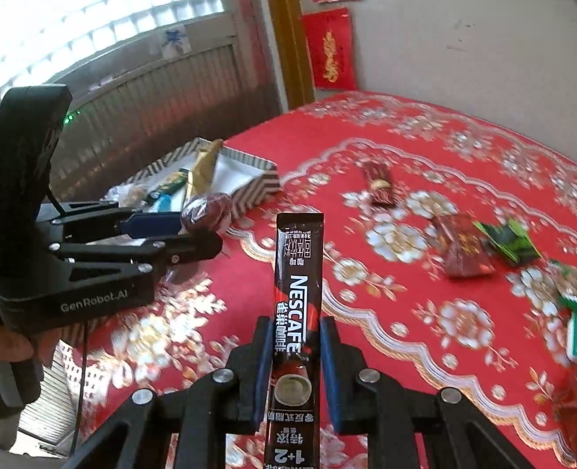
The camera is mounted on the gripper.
Prompt: Assess if the black Nescafe stick located at column 296, row 290 is at a larger distance from the camera than point column 259, row 71.
Response: no

Prompt: Quick one: depth of point column 187, row 33?
Response: 50.6 cm

Prompt: Point column 372, row 221 nearer to the lens than point column 194, row 64?
Response: yes

